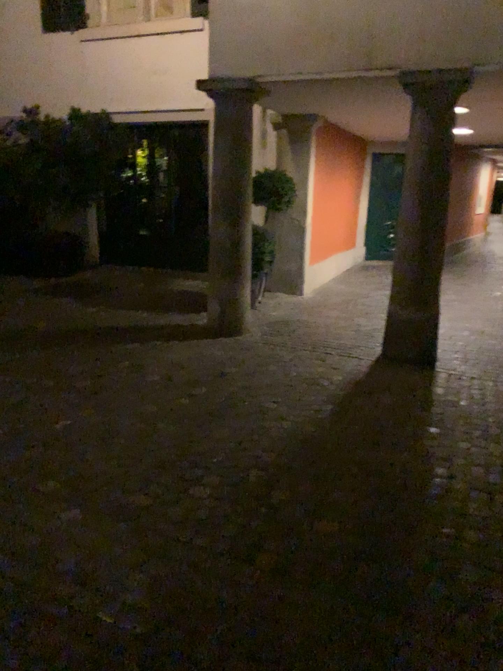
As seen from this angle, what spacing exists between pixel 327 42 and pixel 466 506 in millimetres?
3403

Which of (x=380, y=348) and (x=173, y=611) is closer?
(x=173, y=611)

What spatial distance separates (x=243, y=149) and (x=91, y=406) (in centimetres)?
272

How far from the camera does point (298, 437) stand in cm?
319

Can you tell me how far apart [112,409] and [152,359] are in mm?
973

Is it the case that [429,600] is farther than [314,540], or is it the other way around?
[314,540]

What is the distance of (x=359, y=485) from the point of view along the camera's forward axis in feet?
8.91

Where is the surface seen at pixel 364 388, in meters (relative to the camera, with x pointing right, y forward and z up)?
(0.82, 3.99, -0.43)

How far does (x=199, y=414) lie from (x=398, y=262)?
217 centimetres

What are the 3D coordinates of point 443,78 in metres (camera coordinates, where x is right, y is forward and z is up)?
(1.42, 4.09, 1.85)

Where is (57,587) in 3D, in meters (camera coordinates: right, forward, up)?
(-0.68, 1.94, -0.91)

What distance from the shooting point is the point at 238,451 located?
300 cm

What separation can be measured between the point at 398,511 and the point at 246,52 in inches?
149

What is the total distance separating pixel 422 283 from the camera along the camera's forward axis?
4.43 meters

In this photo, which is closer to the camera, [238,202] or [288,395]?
[288,395]

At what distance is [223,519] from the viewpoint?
2395 mm

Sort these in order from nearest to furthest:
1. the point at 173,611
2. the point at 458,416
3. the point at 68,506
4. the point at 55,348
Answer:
the point at 173,611, the point at 68,506, the point at 458,416, the point at 55,348

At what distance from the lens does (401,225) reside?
447 centimetres

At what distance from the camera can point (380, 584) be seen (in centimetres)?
206

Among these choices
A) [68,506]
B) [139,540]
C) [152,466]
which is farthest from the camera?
[152,466]

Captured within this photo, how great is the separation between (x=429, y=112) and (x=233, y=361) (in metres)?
2.41

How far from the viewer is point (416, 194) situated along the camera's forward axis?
4301mm

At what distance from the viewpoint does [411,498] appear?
2.62 metres
